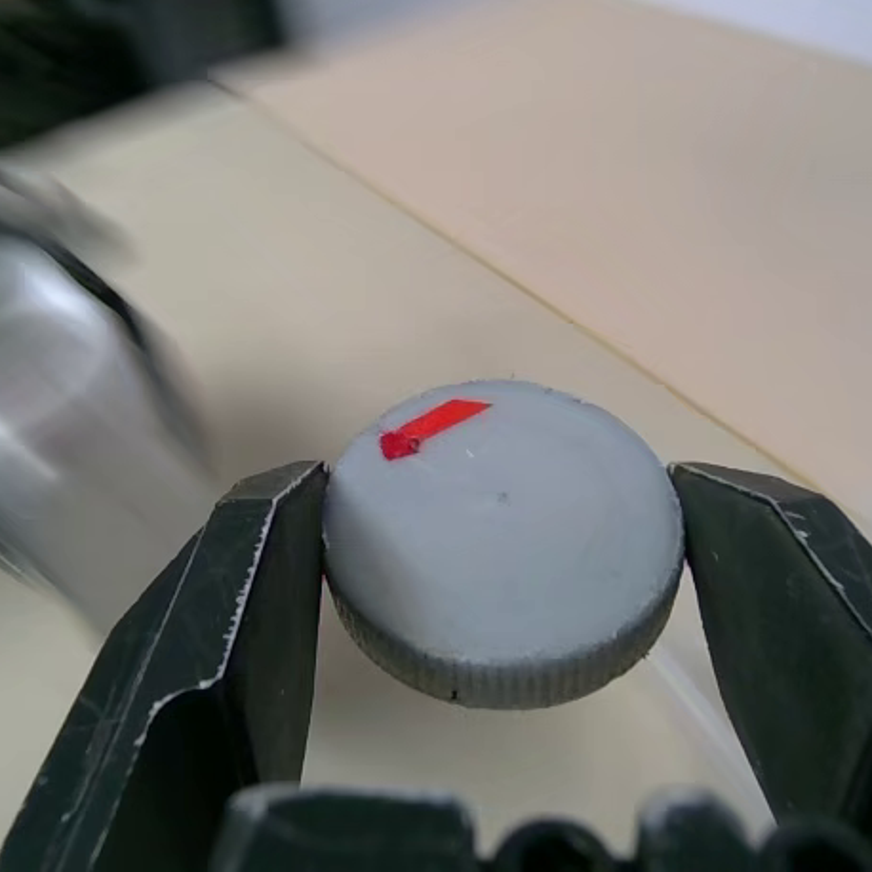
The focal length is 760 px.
true width of the lid - 0.04 meters
